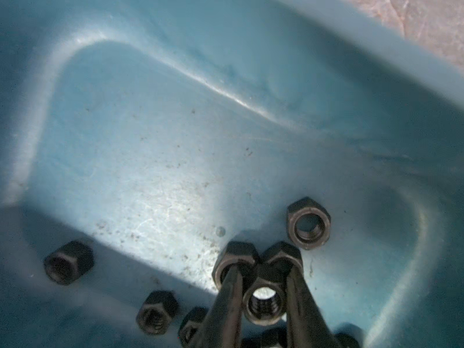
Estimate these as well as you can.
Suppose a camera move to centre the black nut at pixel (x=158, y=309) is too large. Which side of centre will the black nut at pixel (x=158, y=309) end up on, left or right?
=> right
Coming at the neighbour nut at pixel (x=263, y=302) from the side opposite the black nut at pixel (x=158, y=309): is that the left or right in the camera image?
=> right
